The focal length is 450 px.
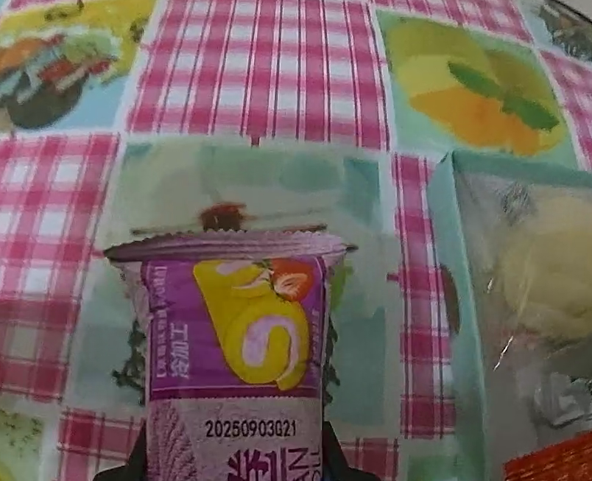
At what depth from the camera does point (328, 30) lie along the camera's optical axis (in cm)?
23.8

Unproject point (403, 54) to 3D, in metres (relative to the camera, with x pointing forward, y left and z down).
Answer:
(0.235, -0.062, -0.104)

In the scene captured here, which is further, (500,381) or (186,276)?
(500,381)

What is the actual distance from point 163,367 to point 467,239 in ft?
0.370

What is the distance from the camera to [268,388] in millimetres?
89

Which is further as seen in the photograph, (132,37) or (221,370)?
(132,37)

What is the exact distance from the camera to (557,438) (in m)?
0.138

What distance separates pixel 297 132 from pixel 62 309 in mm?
125

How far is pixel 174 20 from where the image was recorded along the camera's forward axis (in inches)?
9.21

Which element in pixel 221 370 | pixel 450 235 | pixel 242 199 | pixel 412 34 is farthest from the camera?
pixel 412 34

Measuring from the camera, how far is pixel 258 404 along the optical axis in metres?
0.087

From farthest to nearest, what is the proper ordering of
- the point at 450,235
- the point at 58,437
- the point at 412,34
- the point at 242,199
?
the point at 412,34
the point at 242,199
the point at 450,235
the point at 58,437

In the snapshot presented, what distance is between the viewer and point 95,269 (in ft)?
0.541

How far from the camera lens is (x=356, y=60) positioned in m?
0.227

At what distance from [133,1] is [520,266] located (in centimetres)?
25.4

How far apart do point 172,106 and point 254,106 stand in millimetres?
38

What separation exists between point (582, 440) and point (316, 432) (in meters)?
0.098

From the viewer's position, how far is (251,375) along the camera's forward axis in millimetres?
90

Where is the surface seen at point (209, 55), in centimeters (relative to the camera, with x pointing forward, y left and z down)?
(22.1, 4.2, -9.8)

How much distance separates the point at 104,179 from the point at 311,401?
5.48 inches

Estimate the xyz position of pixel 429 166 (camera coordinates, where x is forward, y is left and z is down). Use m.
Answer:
(0.202, -0.062, -0.035)

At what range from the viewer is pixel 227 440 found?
0.083m

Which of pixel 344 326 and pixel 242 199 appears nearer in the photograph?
pixel 344 326
